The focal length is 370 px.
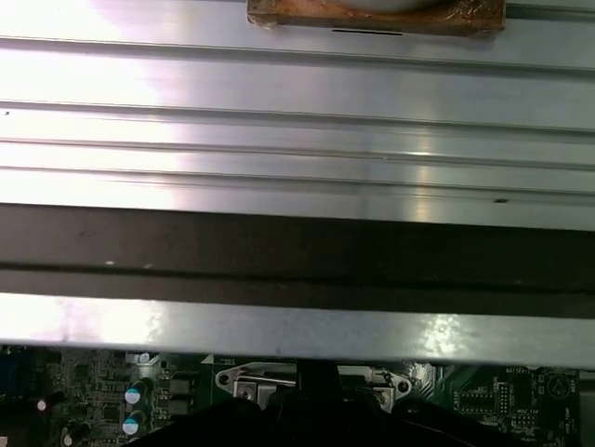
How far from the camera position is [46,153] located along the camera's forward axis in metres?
0.226

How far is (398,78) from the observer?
0.754 ft

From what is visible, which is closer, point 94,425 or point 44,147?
point 94,425

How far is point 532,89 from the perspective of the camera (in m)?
0.232

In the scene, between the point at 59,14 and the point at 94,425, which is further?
the point at 59,14

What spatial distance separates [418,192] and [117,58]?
0.205 m

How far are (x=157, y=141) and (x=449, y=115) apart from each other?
0.182 meters

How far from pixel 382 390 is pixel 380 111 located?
162mm

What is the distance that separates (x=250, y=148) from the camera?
228 mm

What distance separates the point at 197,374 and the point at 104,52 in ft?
0.656

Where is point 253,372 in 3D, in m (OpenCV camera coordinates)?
(-0.022, 0.076, 0.192)

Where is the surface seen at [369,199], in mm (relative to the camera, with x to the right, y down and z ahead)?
(46, -17, 229)

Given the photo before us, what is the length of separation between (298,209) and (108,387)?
14.3 cm

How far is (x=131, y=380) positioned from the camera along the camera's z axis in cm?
19.1

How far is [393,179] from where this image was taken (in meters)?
0.230

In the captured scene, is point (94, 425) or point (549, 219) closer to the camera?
point (94, 425)

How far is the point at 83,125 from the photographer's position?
0.743 ft

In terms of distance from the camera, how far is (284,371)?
0.632 feet

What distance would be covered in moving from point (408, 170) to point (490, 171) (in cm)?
5.3

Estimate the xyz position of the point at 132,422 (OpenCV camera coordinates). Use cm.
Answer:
(-8.1, 9.7, 18.1)

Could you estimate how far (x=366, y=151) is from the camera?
0.230m
